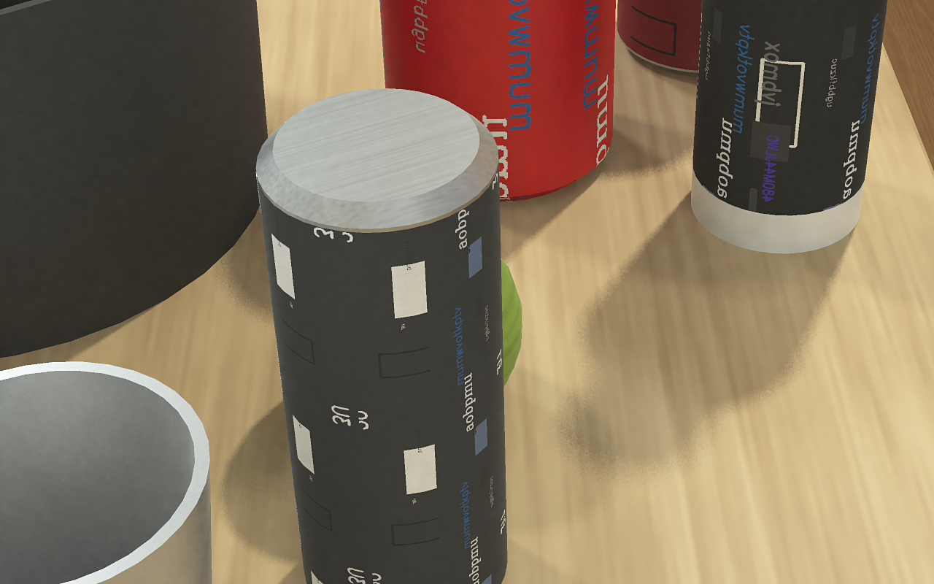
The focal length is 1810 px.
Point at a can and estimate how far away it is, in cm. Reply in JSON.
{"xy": [390, 336], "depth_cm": 39.1}
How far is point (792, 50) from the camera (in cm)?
53.4
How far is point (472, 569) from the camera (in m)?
0.445
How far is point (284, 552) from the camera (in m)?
0.481
